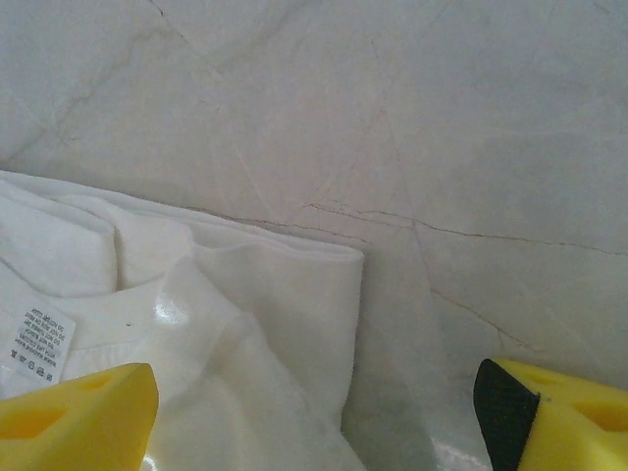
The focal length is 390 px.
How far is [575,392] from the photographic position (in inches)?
2.87

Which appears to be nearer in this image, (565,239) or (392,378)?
(565,239)

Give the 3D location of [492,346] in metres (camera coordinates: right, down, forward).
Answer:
(0.044, 0.026, 0.091)

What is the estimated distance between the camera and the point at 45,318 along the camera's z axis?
14.3 centimetres

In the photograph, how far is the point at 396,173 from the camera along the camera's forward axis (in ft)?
0.318

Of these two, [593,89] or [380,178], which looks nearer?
[593,89]

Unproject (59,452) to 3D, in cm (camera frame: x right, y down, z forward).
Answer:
(-4.0, 3.4, 6.1)

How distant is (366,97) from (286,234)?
4.4 cm

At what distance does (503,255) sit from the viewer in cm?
8.8

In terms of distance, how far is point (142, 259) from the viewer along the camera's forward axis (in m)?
0.133

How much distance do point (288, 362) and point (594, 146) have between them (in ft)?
0.291

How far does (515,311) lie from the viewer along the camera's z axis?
0.088 metres

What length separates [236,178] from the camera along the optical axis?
0.119 m

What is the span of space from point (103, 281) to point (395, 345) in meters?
0.102

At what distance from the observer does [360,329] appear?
10.6 cm

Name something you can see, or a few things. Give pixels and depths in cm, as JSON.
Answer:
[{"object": "small care label", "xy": [39, 343], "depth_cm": 14.3}]

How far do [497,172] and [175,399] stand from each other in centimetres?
10.2
